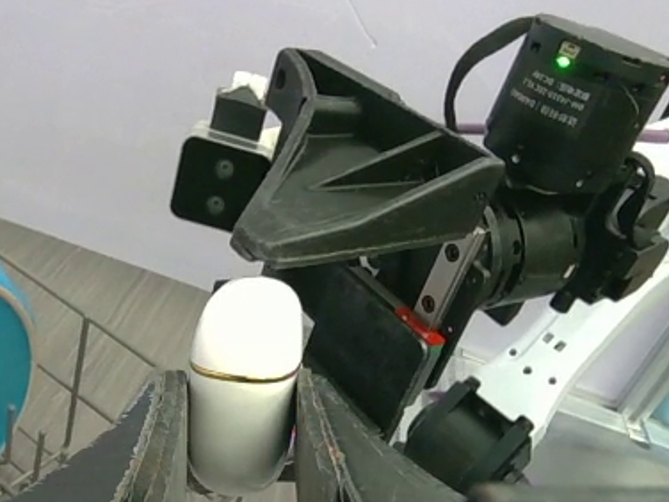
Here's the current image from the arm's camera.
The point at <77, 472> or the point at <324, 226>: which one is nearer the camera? Out of the point at <77, 472> and the point at <324, 226>, closest to the camera is the point at <77, 472>.
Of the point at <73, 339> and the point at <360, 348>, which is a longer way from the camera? Depth comparison of the point at <73, 339> and the point at <360, 348>: the farther is the point at <73, 339>.
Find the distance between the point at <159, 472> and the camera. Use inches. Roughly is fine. In this image, the depth of the point at <159, 472> is roughly 4 in.
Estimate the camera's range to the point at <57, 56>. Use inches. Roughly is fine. The z-distance from the camera to the point at <57, 56> is 30 in.
